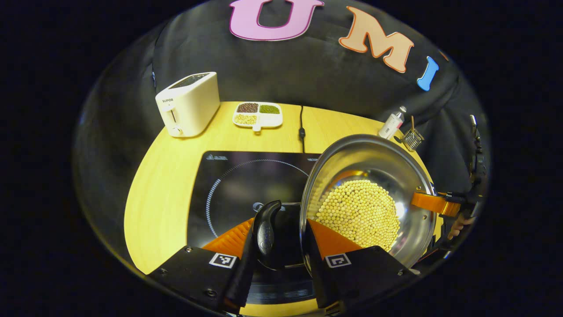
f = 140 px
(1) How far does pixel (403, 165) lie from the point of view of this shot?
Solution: 18.2cm
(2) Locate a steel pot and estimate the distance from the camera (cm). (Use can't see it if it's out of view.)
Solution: (352, 153), 18.7cm
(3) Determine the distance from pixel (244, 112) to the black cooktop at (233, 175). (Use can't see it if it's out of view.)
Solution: 27.1cm
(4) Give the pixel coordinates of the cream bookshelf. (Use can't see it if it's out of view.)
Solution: can't see it
